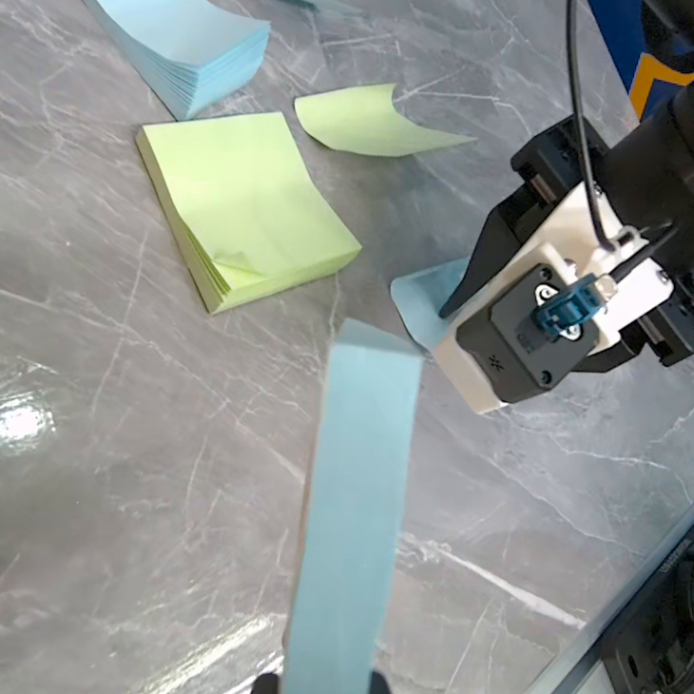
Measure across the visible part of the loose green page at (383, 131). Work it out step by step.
Real size ≈ 4.1 cm
Endpoints: (378, 85), (386, 157)
Size in pixels = √((386 − 378)² + (157 − 85)²) = 72 px
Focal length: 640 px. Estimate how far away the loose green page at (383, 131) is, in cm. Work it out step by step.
Depth = focal length × real size / size in pixels = 640 × 4.1 / 72 = 36.4 cm
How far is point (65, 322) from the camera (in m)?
0.227
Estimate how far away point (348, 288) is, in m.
0.313
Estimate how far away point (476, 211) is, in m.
0.395
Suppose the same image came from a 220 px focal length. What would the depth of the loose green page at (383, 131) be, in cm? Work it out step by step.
Depth = focal length × real size / size in pixels = 220 × 4.1 / 72 = 12.5 cm
